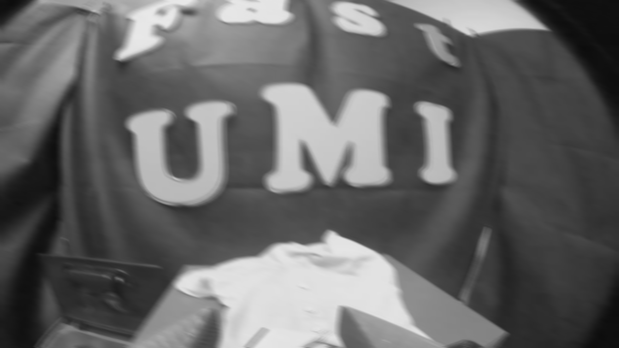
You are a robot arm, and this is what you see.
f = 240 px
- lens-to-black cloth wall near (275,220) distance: 579 millimeters
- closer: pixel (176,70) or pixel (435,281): pixel (176,70)
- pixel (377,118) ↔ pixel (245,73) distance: 356 millimeters
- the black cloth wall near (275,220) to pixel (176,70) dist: 526 millimeters
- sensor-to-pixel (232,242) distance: 561 millimeters
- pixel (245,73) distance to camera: 546 millimeters
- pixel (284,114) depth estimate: 560 millimeters
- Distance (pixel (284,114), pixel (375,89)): 267 millimeters
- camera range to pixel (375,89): 612 millimeters
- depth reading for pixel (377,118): 608 millimeters
